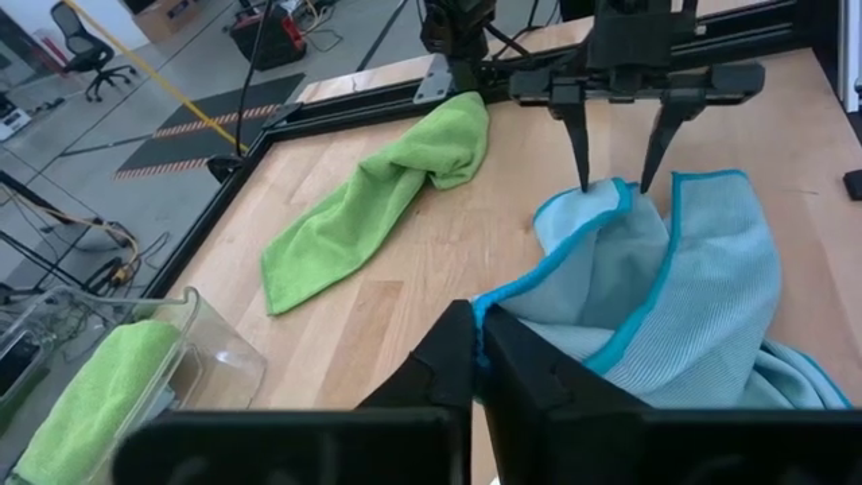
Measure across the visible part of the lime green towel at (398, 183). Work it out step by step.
Physical span ~ 33.3 cm
Endpoints: (265, 290), (486, 114)
Span in pixels = sqrt((486 - 265)**2 + (290 - 114)**2) = 283 px
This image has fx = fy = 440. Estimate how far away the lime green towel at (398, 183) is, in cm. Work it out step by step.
Distance = focal length * physical span / span in pixels = 440 * 33.3 / 283 = 51.8 cm
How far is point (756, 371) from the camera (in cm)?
25.4
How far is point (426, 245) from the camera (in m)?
0.451
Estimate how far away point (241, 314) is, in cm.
48.4
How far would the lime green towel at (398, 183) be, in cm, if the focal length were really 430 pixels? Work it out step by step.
Distance = focal length * physical span / span in pixels = 430 * 33.3 / 283 = 50.6 cm
